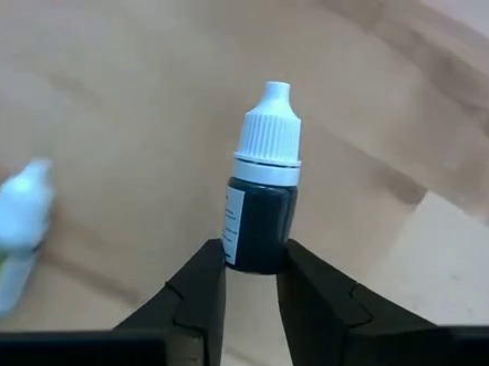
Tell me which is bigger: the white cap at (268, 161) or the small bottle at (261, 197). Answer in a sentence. Out of the white cap at (268, 161) and the small bottle at (261, 197), the one that is bigger in person is the small bottle.
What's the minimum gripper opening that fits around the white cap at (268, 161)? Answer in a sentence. From the image, the width of the white cap at (268, 161) is estimated at 1.4 centimetres.
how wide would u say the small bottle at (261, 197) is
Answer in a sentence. For the small bottle at (261, 197), the width is 1.6 centimetres.
